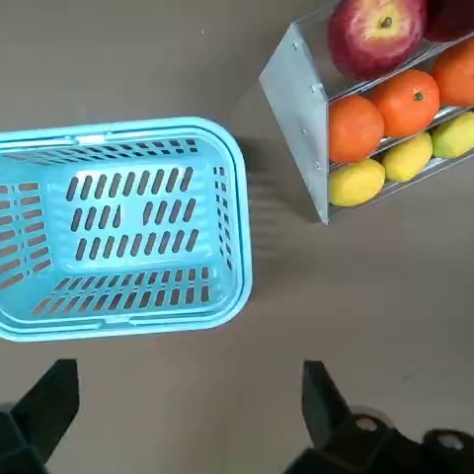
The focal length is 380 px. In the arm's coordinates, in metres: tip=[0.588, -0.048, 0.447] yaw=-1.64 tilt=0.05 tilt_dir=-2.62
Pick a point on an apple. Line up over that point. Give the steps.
Apple: at (374, 35)
Where the gripper would land: (204, 227)
Error right in the picture ≈ 0.142 m
Error up in the picture ≈ 0.191 m
Picture right, in the arm's axes = (cos(yaw), sin(yaw)) = (cos(-1.64), sin(-1.64)) = (-0.069, -0.998)
Picture up, in the arm's axes = (-sin(yaw), cos(yaw)) = (0.998, -0.069)
Move = error right × picture right + error up × picture up = 0.142 × (-0.069, -0.998) + 0.191 × (0.998, -0.069) = (0.181, -0.155) m
New position = tip + move = (0.588, -0.048) + (0.181, -0.155) = (0.769, -0.203) m
Distance to move = √(0.181² + (-0.155)²) = 0.238 m
Lined up before the move (within 0.02 m)? 0.238 ≥ 0.02, so no
